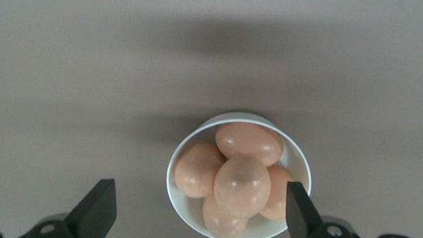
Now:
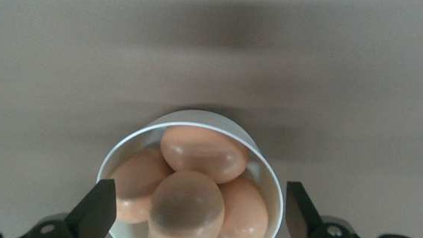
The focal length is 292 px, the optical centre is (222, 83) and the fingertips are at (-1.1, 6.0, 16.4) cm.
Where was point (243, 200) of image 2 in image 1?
[279, 180]
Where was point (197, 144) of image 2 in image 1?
[245, 136]
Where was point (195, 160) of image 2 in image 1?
[244, 149]
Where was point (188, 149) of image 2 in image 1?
[238, 141]
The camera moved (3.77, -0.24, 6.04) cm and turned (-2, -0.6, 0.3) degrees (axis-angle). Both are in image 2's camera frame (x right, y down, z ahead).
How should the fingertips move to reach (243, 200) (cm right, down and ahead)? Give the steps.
Same point in image 1: (279, 180)
Lens distortion: small
Without the rotation = (279, 180) rotated by (2, 0.6, -0.3) degrees = (282, 169)
Parallax in x = 282 - 243 = 39 px
Pixels from centre = 282 - 222 = 60 px
Depth = (focal length * move right - pixels from centre * move ahead) / parallax = (292 * 3.77 - 60 * 6.04) / 39 = (1100.84 - 362.4) / 39 = 738.44 / 39 = 18.9 cm
Right of the camera = (x - centre x) * depth / focal length = (243 - 222) * 18.9 / 292 = 1.4 cm
Down from the camera = (y - centre y) * depth / focal length = (200 - 83) * 18.9 / 292 = 7.6 cm
Offset = (right, down, depth) - fingertips = (1.4, 7.6, 18.9) - (-1.1, 6.0, 16.4) = (2.5, 1.6, 2.5) cm
Between the fingers? no
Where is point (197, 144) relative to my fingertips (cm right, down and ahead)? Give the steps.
Same point in image 1: (245, 136)
Lens distortion: small
Without the rotation = (245, 136) rotated by (2, 0.6, -0.3) degrees = (248, 125)
Parallax in x = 248 - 197 = 51 px
Pixels from centre = 248 - 222 = 26 px
Depth = (focal length * move right - pixels from centre * move ahead) / parallax = (292 * 3.77 - 26 * 6.04) / 51 = (1100.84 - 157.04) / 51 = 943.8 / 51 = 18.5 cm
Right of the camera = (x - centre x) * depth / focal length = (197 - 222) * 18.5 / 292 = -1.6 cm
Down from the camera = (y - centre y) * depth / focal length = (144 - 83) * 18.5 / 292 = 3.9 cm
Offset = (right, down, depth) - fingertips = (-1.6, 3.9, 18.5) - (-1.1, 6.0, 16.4) = (-0.5, -2.1, 2.1) cm
Between the fingers? no
